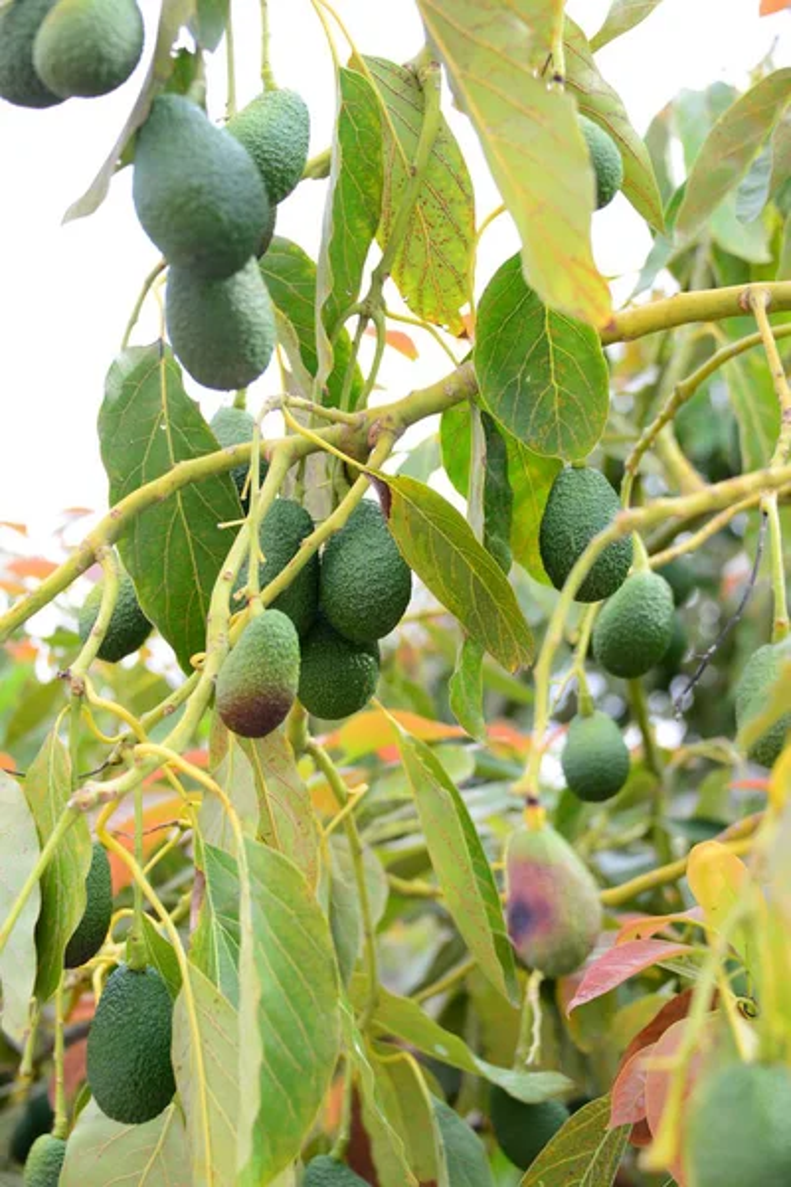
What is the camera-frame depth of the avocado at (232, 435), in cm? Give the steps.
Opposite edges: (251, 415), (242, 507)
Physical span across the line of sight ≈ 7.1 cm
Span in the image = √((251 - 242)² + (507 - 415)²) = 92 px
Focal length ≈ 1480 px
Distance from the camera = focal length × physical span / span in the image = 1480 × 7.1 / 92 = 114.2 cm
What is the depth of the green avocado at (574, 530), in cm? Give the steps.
Opposite edges: (585, 465), (585, 603)
Physical span across the line of sight ≈ 9.7 cm
Span in the image = 603 - 465 = 138 px
Distance from the camera = focal length × physical span / span in the image = 1480 × 9.7 / 138 = 104.0 cm
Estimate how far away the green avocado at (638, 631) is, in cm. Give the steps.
Opposite edges: (635, 572), (635, 678)
Physical span across the line of sight ≈ 8.9 cm
Span in the image = 678 - 572 = 106 px
Distance from the camera = focal length × physical span / span in the image = 1480 × 8.9 / 106 = 124.3 cm
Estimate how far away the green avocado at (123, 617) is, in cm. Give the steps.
Opposite edges: (95, 584), (129, 656)
Physical span across the line of sight ≈ 5.8 cm
Span in the image = √((129 - 95)² + (656 - 584)²) = 80 px
Distance from the camera = focal length × physical span / span in the image = 1480 × 5.8 / 80 = 107.3 cm
